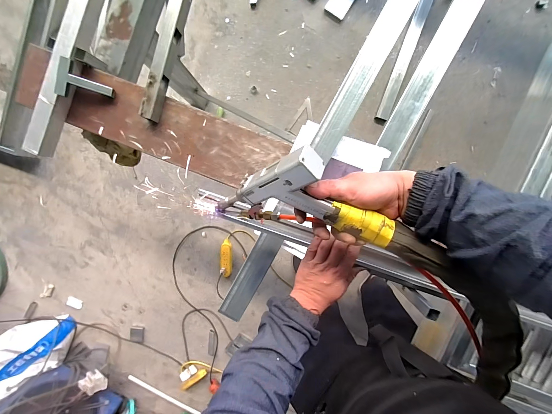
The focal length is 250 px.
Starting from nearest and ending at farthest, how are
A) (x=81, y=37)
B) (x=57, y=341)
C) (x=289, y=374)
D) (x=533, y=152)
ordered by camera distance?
(x=289, y=374) → (x=533, y=152) → (x=81, y=37) → (x=57, y=341)

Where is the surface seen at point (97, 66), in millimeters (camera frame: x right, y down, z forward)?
(-438, -344, 606)

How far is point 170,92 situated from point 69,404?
1.494 metres

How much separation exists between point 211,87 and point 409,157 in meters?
1.056

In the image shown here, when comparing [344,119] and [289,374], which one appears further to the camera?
[344,119]

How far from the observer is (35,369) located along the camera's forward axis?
3.834 ft

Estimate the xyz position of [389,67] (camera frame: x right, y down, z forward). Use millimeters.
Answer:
(549, -678, 1195)

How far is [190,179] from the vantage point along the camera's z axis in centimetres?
126.2

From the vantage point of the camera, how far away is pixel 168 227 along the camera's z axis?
4.270ft

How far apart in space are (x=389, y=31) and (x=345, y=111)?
198 millimetres

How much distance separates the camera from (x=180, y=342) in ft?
4.392

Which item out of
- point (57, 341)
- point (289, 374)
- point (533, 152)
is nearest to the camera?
point (289, 374)

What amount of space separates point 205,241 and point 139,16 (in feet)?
3.062

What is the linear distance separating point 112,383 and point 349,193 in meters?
1.671

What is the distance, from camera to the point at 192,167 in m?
0.612

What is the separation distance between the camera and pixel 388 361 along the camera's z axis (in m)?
0.391

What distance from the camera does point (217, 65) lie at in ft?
4.074

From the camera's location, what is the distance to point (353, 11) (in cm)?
117.9

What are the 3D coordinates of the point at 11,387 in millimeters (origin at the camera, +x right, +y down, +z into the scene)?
(-1166, 797, 1087)

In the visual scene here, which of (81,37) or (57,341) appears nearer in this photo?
(81,37)

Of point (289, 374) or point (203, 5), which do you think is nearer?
point (289, 374)

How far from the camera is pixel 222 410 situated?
0.325 meters

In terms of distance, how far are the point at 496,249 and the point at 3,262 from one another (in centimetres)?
200.8
